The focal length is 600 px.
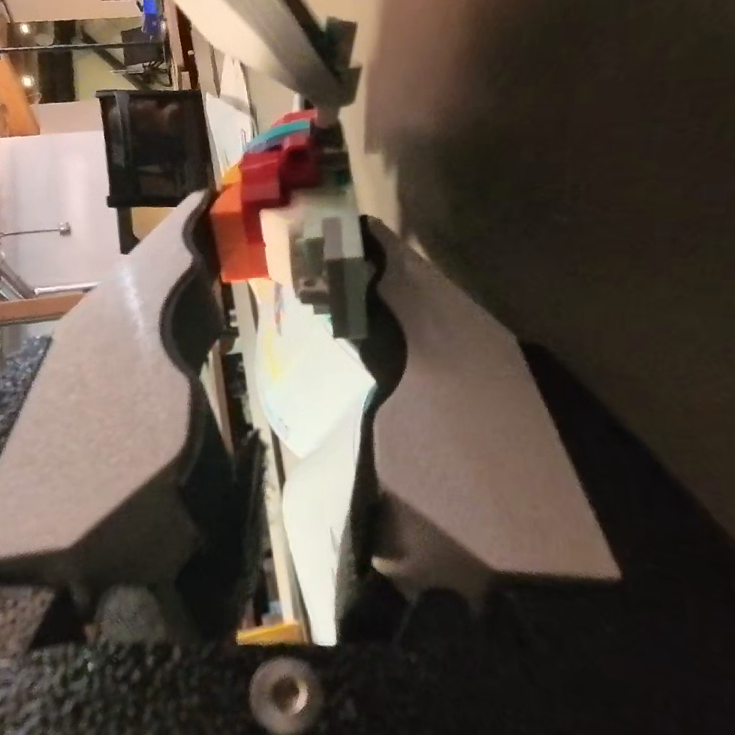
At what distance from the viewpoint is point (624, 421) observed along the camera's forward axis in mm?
88

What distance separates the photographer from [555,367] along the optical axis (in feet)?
0.312

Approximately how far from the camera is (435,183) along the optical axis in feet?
0.415

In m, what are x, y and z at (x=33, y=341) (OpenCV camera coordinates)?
(-0.051, -0.004, 0.087)

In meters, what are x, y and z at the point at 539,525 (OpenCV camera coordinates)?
(0.018, 0.017, 0.074)

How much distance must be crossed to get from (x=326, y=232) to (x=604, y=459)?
5.4cm

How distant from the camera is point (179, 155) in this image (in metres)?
2.005

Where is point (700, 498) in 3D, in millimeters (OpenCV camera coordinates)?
(37, 14, 79)

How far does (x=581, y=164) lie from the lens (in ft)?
0.276

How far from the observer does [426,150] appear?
0.127 m

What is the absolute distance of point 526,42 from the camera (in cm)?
8.9

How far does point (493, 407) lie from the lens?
3.44 inches

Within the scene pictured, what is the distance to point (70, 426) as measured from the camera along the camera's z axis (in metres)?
0.076
